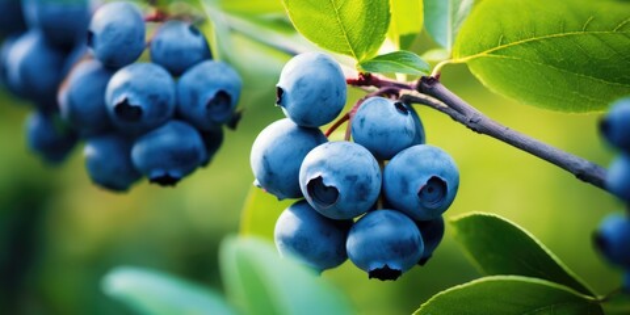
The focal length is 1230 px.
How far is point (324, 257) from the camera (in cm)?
24.4
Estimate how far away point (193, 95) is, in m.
0.28
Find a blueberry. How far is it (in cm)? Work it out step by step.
Position in the image: (282, 156)
Edge pixels: (268, 192), (295, 125)
Apparent size = √((295 - 268)² + (192 - 125)²) = 72 px
Physical size ≈ 1.4 cm
Depth = focal length × physical size / apparent size = 1230 × 1.4 / 72 = 23.9 cm
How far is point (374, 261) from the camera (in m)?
0.23
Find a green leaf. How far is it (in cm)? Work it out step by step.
Position in the image: (511, 251)
Edge pixels: (452, 223), (593, 294)
Apparent size = √((593 - 452)² + (294 - 223)²) = 158 px
Physical size ≈ 3.3 cm
Depth = focal length × physical size / apparent size = 1230 × 3.3 / 158 = 25.7 cm
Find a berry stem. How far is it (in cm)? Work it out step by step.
Position in the image: (503, 131)
Edge pixels: (416, 87), (605, 187)
Apparent size = √((605 - 416)² + (187 - 87)²) = 214 px
Physical size ≈ 4.0 cm
Depth = focal length × physical size / apparent size = 1230 × 4.0 / 214 = 23.0 cm
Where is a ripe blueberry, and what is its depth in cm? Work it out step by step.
Position in the image: (340, 179)
Edge pixels: (301, 167), (379, 192)
Apparent size = √((379 - 301)² + (192 - 167)²) = 82 px
Physical size ≈ 1.6 cm
Depth = focal length × physical size / apparent size = 1230 × 1.6 / 82 = 24.0 cm
